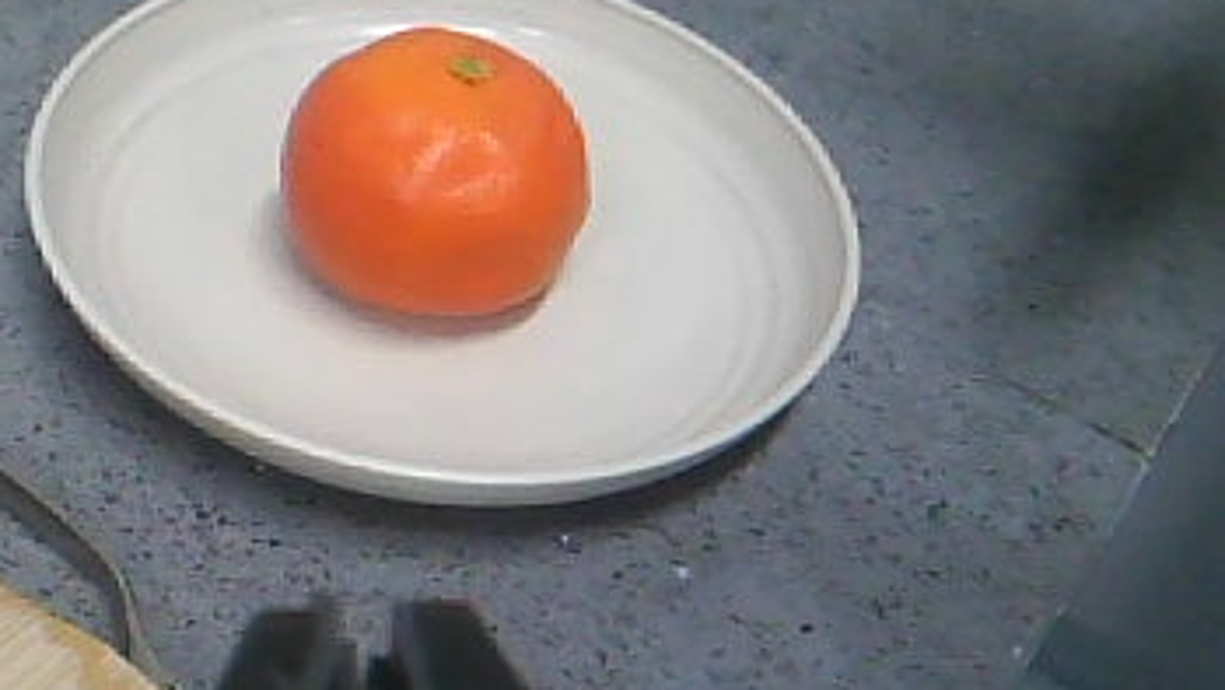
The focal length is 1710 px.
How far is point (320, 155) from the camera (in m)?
0.39
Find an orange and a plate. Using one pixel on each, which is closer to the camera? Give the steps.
Orange: at (432, 159), depth ≈ 38.3 cm
Plate: at (694, 309), depth ≈ 42.2 cm
Depths: 38.3 < 42.2
Answer: orange
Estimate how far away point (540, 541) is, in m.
0.37
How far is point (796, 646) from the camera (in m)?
0.35
